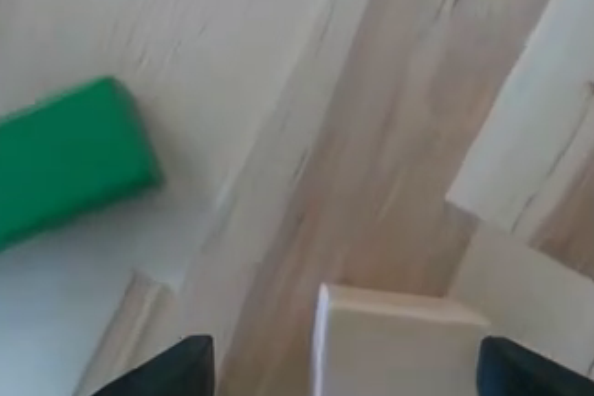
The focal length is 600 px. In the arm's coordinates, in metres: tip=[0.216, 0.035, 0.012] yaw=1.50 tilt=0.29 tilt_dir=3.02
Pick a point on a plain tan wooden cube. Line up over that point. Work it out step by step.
Plain tan wooden cube: at (395, 352)
Spot straight below the gripper: (353, 357)
Offset right in the picture ≈ 0.008 m
Offset up in the picture ≈ 0.001 m
Picture right, in the arm's axes = (cos(yaw), sin(yaw)) = (cos(1.50), sin(1.50)) = (0.071, 0.997)
Picture up, in the arm's axes = (-sin(yaw), cos(yaw)) = (-0.997, 0.071)
Move = offset right × picture right + offset up × picture up = 0.008 × (0.071, 0.997) + 0.001 × (-0.997, 0.071) = (0.000, 0.008) m
New position = tip + move = (0.216, 0.035) + (0.000, 0.008) = (0.216, 0.043) m
Distance to move = √(0.000² + 0.008²) = 0.008 m
Lined up already (within 0.02 m)? 0.008 < 0.02, so yes
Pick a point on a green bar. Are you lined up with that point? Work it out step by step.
Green bar: at (55, 160)
Spot straight below the gripper: (353, 357)
Offset right in the picture ≈ -0.061 m
Offset up in the picture ≈ 0.040 m
Picture right, in the arm's axes = (cos(yaw), sin(yaw)) = (cos(1.50), sin(1.50)) = (0.071, 0.997)
Picture up, in the arm's axes = (-sin(yaw), cos(yaw)) = (-0.997, 0.071)
Move = offset right × picture right + offset up × picture up = -0.061 × (0.071, 0.997) + 0.040 × (-0.997, 0.071) = (-0.044, -0.058) m
New position = tip + move = (0.216, 0.035) + (-0.044, -0.058) = (0.172, -0.023) m
Distance to move = √((-0.044)² + (-0.058)²) = 0.073 m
Lined up (within 0.02 m)? 0.073 ≥ 0.02, so no
